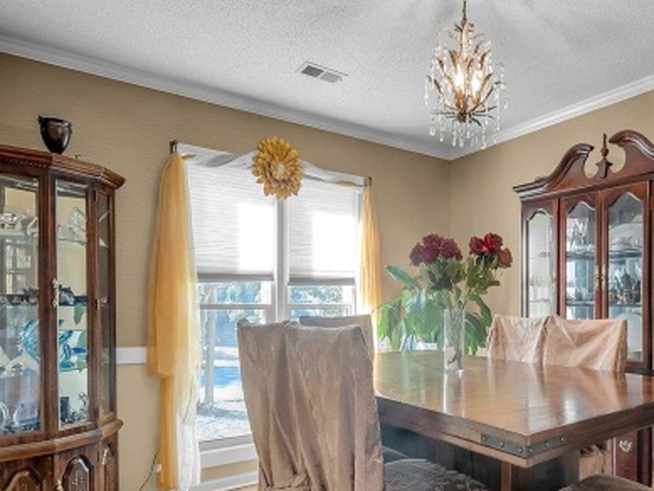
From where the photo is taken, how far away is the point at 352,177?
452 centimetres

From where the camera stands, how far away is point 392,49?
3213 millimetres

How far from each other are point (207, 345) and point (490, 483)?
9.08 ft

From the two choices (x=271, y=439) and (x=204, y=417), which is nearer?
(x=271, y=439)

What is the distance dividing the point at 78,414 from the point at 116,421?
0.24m

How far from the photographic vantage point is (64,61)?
3.74 metres

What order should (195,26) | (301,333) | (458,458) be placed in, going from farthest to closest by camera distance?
1. (195,26)
2. (458,458)
3. (301,333)

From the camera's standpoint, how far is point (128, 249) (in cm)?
383

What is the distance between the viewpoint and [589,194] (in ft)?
10.3

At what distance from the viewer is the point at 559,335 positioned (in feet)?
7.73

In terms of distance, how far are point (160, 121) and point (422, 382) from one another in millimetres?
2712

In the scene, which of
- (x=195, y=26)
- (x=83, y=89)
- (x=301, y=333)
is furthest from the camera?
(x=83, y=89)

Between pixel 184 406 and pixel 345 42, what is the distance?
238 centimetres

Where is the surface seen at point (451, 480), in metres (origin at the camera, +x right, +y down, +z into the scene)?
(0.41, 0.78, 1.71)

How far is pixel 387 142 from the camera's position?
472 centimetres

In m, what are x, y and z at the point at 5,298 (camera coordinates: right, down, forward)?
(-1.49, 0.30, 3.14)

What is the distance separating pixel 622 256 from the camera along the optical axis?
2927mm

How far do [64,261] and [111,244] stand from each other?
0.32 meters

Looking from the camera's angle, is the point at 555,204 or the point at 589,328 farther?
the point at 555,204

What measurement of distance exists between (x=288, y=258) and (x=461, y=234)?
1.55 meters

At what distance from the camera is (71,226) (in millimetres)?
3393

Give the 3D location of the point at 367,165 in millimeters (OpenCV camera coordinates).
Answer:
(376, -624, 4646)

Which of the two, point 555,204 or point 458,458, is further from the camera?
point 555,204
